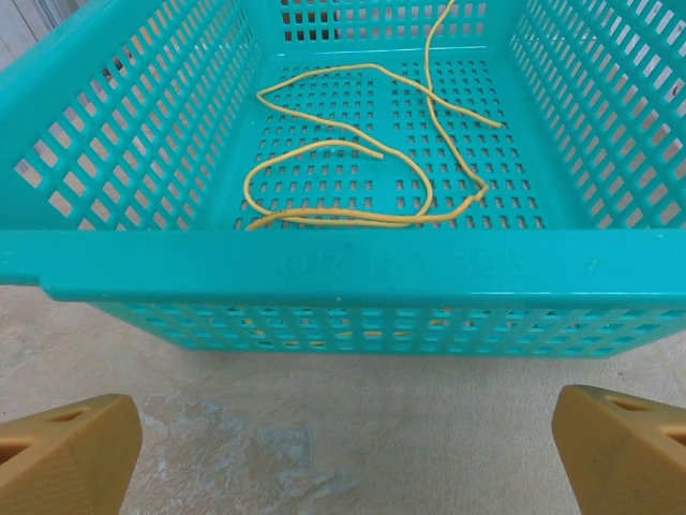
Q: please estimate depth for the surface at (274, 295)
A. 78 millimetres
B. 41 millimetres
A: A.
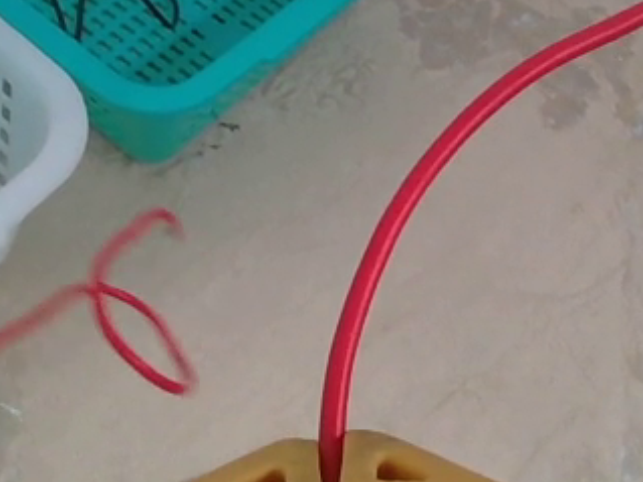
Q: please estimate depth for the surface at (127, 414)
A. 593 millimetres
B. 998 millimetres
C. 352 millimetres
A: C.
